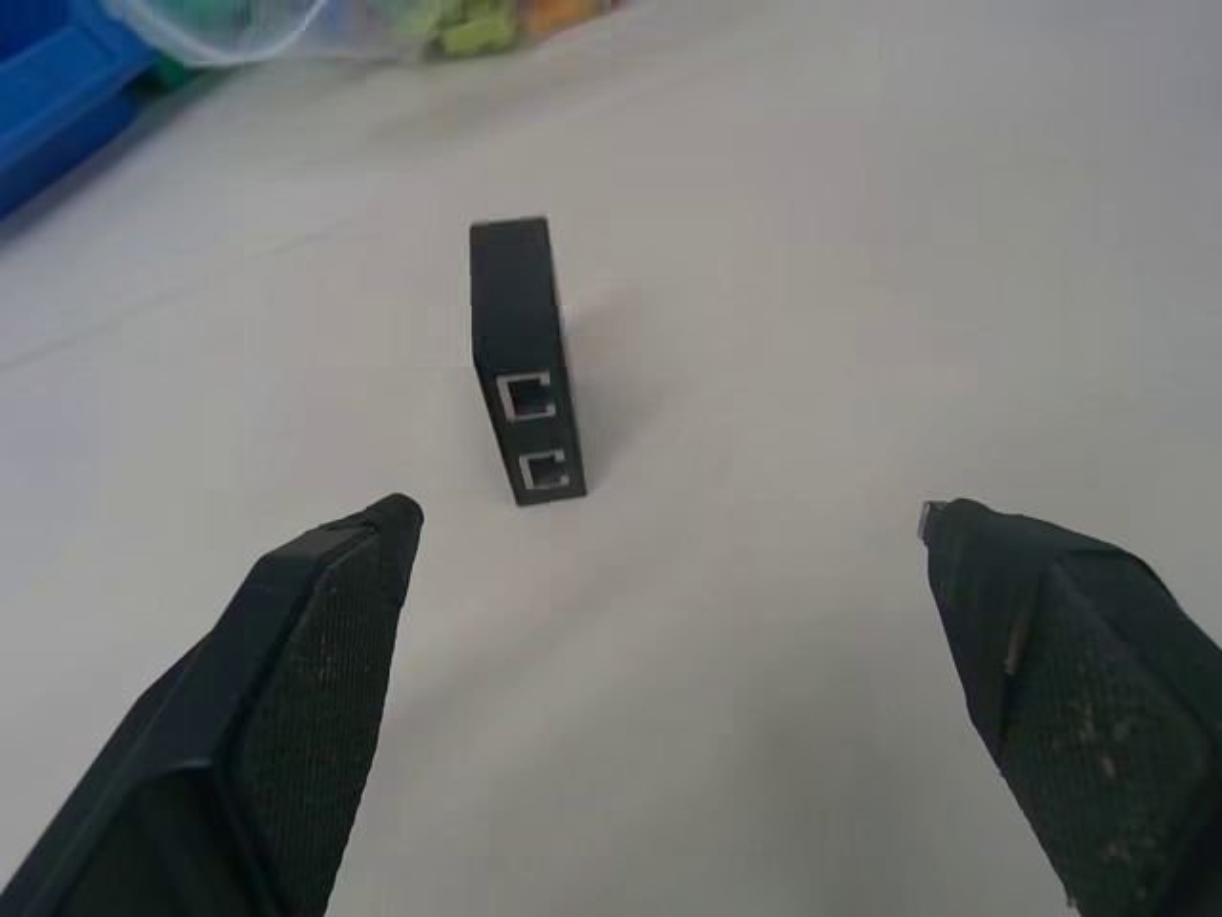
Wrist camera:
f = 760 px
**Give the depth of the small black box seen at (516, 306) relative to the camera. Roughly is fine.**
That's 17 centimetres.

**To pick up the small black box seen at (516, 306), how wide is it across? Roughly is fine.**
Best guess: 2 centimetres.

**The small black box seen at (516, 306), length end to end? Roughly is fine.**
Probably 7 centimetres.

